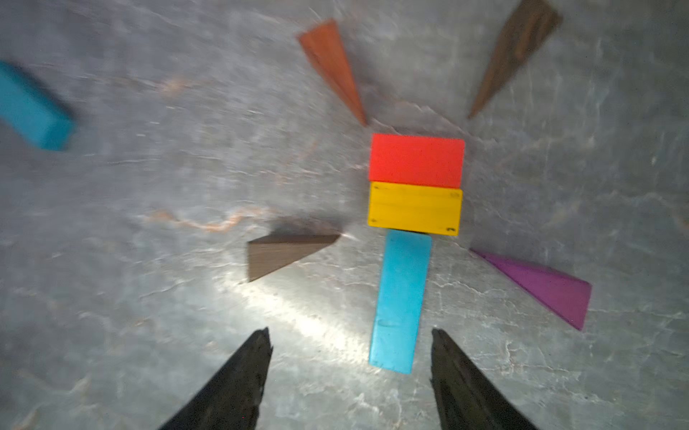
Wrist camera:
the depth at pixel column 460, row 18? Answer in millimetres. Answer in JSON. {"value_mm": 166}
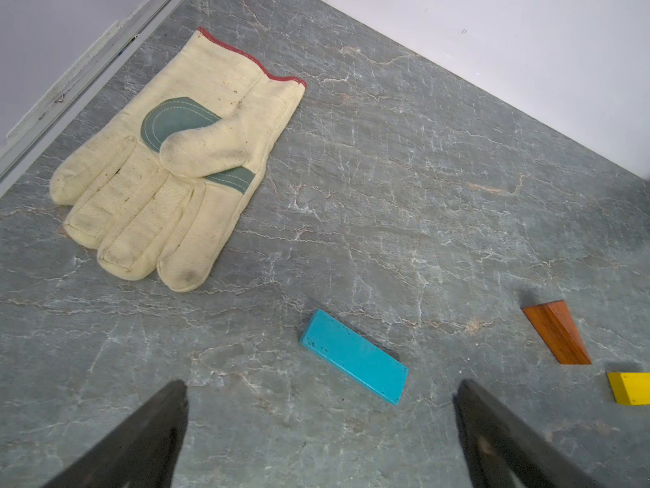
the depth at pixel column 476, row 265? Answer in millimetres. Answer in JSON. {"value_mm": 314}
